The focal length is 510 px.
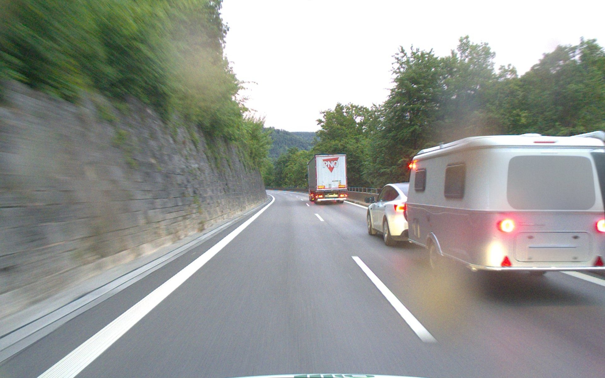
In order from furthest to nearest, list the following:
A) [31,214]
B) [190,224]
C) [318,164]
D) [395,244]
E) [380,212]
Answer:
[318,164] > [190,224] > [380,212] > [395,244] > [31,214]

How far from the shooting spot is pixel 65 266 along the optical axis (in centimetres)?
761

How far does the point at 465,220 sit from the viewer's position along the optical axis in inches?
287

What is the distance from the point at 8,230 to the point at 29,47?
3692 millimetres

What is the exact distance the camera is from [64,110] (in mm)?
9303

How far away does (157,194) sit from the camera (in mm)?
13818

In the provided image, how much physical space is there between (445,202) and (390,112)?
61.4m

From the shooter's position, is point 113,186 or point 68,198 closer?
point 68,198

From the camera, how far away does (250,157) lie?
54.8 metres

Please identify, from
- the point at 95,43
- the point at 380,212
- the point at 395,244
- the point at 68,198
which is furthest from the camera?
the point at 380,212

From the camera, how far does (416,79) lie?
207 ft

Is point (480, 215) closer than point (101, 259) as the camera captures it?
Yes

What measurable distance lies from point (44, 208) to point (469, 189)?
20.3ft

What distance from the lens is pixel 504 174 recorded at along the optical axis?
6126mm

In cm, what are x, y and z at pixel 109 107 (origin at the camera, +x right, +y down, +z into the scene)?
(-464, -175, 1190)

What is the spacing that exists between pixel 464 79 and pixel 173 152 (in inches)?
2092

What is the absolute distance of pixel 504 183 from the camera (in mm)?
6147

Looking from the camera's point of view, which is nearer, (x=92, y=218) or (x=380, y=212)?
(x=92, y=218)

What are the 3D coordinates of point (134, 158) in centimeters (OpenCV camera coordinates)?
(-434, -66, 1277)

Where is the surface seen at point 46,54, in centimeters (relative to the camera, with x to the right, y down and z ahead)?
(-436, -210, 852)

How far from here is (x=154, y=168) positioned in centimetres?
1434

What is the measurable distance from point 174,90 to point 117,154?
19.3ft

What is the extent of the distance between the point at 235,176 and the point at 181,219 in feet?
63.8
